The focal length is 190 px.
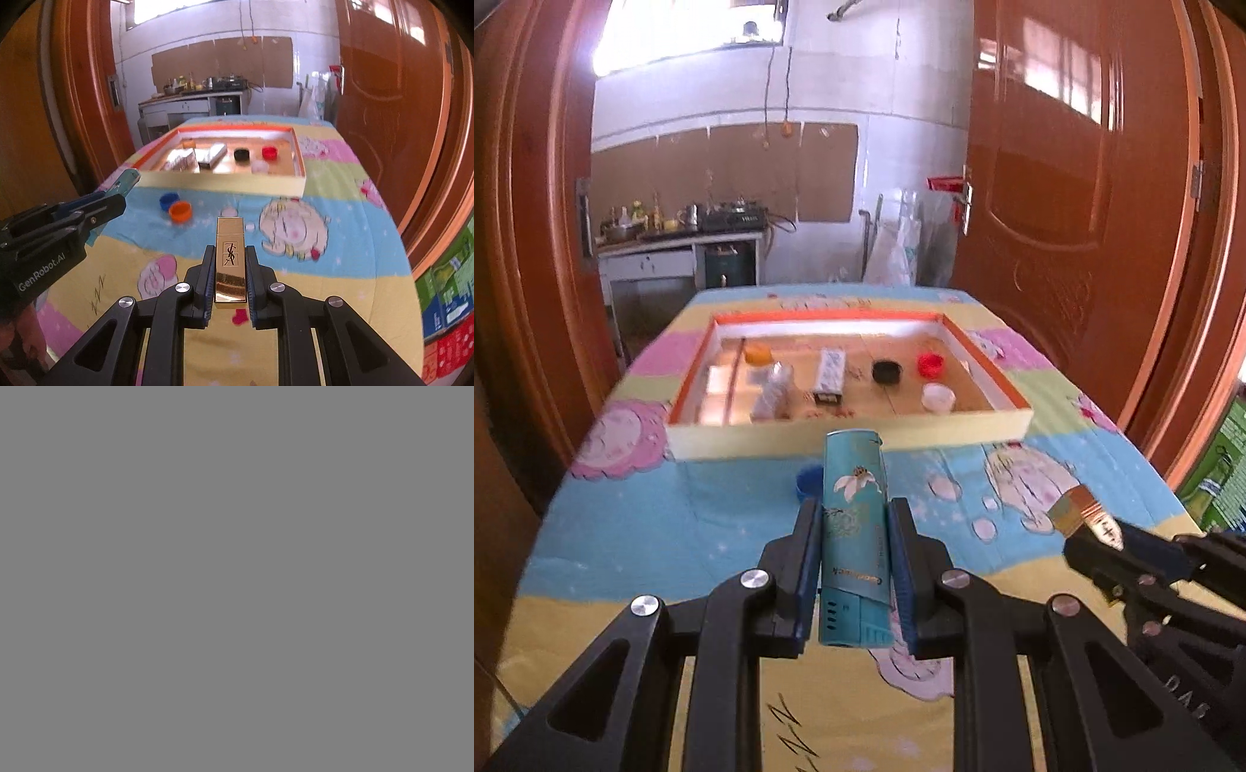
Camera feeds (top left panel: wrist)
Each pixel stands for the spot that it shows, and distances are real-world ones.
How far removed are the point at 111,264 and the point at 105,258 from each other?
0.01 m

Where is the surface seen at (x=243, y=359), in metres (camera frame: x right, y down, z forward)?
(0.006, 0.127, 0.102)

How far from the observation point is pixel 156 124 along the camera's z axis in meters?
1.92

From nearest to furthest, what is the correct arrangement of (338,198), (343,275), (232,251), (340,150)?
(232,251) < (343,275) < (338,198) < (340,150)

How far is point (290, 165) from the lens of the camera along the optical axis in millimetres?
325

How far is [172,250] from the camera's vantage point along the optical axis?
0.19 metres

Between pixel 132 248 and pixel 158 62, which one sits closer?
pixel 132 248

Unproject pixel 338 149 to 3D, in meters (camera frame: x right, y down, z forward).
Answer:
(0.241, -0.106, 0.394)

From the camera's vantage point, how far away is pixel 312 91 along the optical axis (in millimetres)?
1354

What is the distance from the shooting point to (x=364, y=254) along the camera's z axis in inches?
6.73

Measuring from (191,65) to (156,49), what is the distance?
1.988 ft

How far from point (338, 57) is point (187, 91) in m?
1.77

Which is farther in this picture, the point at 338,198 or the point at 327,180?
the point at 327,180

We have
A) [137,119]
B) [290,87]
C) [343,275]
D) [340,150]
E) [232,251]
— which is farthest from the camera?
[137,119]

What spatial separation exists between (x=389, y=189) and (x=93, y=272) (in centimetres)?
79.6

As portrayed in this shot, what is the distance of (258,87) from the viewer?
1915 mm

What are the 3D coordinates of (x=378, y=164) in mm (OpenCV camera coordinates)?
(555, -117, 580)

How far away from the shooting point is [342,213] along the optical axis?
227 mm

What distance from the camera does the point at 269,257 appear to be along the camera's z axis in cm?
18.3

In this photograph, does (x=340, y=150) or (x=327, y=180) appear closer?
(x=327, y=180)

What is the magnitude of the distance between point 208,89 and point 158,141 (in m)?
1.47

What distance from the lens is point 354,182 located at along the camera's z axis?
0.919ft

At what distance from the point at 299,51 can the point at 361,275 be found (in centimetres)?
228.9
